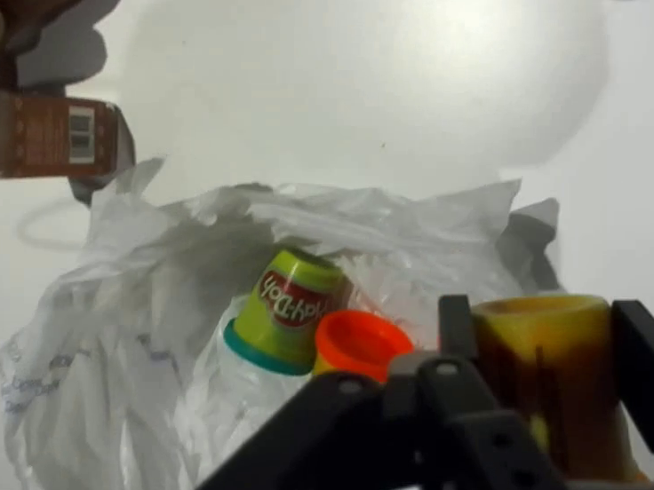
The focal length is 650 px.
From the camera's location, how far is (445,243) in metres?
0.25

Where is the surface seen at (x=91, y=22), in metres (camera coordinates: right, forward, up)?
(-0.133, 0.403, 0.128)

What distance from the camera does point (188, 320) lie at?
39.4 centimetres

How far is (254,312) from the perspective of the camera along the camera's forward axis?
13.22 inches

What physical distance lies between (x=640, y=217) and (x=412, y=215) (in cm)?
11.9

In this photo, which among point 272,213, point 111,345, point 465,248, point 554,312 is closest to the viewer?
point 554,312

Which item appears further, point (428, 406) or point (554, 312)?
point (554, 312)

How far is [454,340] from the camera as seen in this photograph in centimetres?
13.9

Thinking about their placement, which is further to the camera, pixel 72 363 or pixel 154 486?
pixel 154 486

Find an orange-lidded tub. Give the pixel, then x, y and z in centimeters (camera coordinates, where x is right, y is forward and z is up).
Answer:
(364, 342), at (1.9, 32.9, -4.9)

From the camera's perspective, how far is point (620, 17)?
0.28 metres

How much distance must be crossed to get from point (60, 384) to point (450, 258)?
0.694ft

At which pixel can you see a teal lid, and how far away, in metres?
(262, 355), 0.331 metres

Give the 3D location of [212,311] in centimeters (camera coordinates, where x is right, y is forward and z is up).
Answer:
(-6.4, 38.6, -3.8)

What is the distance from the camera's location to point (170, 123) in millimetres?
391

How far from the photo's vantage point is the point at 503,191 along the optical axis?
259 mm

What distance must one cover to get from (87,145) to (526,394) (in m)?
0.31

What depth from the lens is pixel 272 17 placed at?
0.35 metres

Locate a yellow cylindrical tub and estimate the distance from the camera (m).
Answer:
(555, 390), 0.141 m

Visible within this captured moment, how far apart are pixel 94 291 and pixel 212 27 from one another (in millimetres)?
156
